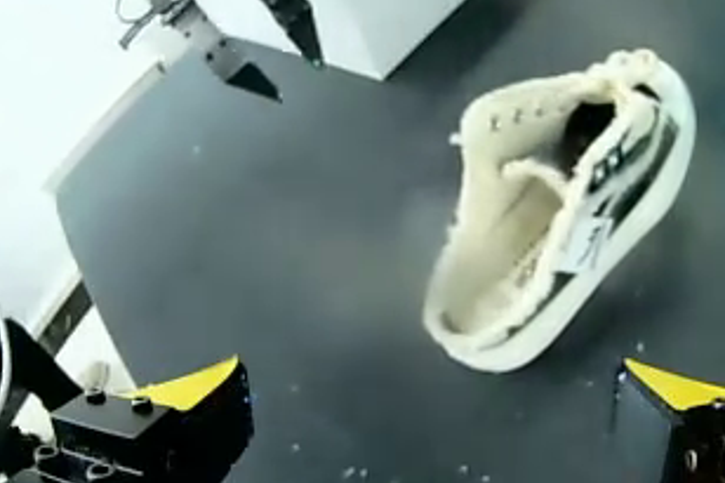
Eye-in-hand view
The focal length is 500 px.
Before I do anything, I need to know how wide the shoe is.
About 0.128 metres across.

